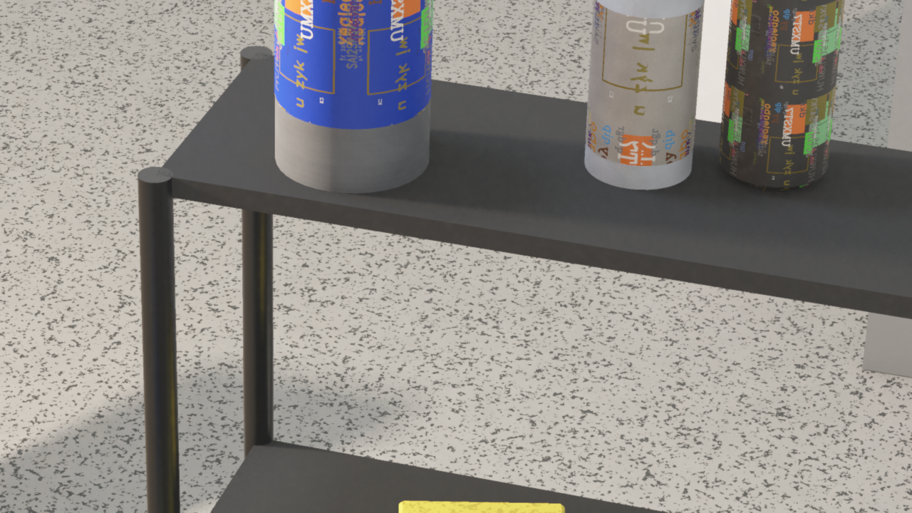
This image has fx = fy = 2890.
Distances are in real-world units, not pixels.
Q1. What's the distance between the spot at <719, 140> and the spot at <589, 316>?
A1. 8.1ft.

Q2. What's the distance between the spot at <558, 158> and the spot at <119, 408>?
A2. 7.6ft.

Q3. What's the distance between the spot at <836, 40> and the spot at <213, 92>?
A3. 10.5ft.

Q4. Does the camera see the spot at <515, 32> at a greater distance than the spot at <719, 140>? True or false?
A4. True.

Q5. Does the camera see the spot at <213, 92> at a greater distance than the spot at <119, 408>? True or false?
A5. True.

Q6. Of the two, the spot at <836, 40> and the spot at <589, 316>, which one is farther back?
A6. The spot at <589, 316>.

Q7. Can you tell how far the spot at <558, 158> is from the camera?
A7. 5.4ft.

